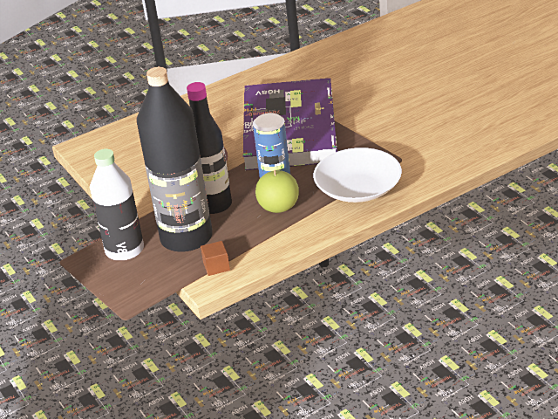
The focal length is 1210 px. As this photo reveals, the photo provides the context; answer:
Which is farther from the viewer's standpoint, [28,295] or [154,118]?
[28,295]

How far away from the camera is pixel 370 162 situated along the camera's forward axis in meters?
2.10

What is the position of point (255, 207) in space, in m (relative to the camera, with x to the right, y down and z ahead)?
(-0.040, -0.004, 2.048)

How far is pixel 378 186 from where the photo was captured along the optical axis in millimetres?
2054

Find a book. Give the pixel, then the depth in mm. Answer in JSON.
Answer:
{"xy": [300, 117], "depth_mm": 2204}

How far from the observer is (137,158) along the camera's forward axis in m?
2.21

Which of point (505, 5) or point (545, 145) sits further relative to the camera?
point (505, 5)

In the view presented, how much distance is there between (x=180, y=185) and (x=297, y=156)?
0.30 meters

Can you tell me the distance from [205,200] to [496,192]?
1809 millimetres

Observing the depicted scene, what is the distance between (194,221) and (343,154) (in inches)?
12.41

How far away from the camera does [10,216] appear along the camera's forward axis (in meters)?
3.73

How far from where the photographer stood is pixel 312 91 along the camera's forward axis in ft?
7.46

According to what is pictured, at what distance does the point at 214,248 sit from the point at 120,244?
15.6cm

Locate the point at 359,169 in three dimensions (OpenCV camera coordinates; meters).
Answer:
(0.139, -0.068, 2.095)

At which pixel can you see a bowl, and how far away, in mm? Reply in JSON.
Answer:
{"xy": [357, 175], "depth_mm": 2087}

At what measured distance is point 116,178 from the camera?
1.89m

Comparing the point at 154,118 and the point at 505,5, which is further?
the point at 505,5

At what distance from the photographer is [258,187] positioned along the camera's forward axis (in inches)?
78.89

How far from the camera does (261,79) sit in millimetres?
2386
